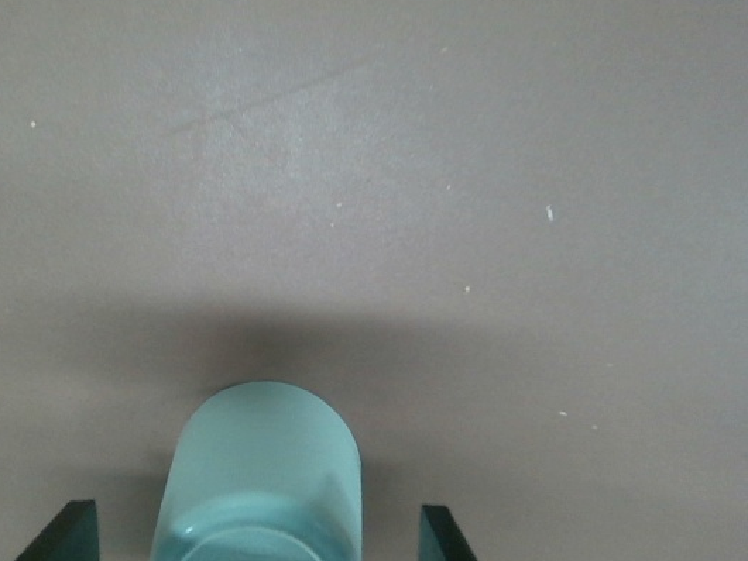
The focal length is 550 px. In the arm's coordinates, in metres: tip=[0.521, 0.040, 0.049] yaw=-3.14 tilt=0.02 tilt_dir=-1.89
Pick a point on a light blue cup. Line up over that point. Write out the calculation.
Light blue cup: pixel (257, 549)
Going straight down, the gripper lands at: (263, 517)
Offset right in the image ≈ 0.000 m
Offset up in the image ≈ 0.006 m (as if seen from straight overhead; perspective puts the point's pixel below the landing spot)
Image right, in the arm's axes = (cos(yaw), sin(yaw)) = (cos(-3.14), sin(-3.14)) = (-1.000, -0.002)
Image up, in the arm's axes = (-sin(yaw), cos(yaw)) = (0.002, -1.000)
Move = offset right × image right + offset up × image up = 0.000 × (-1.000, -0.002) + 0.006 × (0.002, -1.000) = (0.000, -0.006) m
Target = tip + move = (0.521, 0.040) + (0.000, -0.006) = (0.521, 0.034) m
Length of the move = √(0.000² + (-0.006)²) = 0.006 m
Lined up already (within 0.02 m)? 0.006 < 0.02, so yes
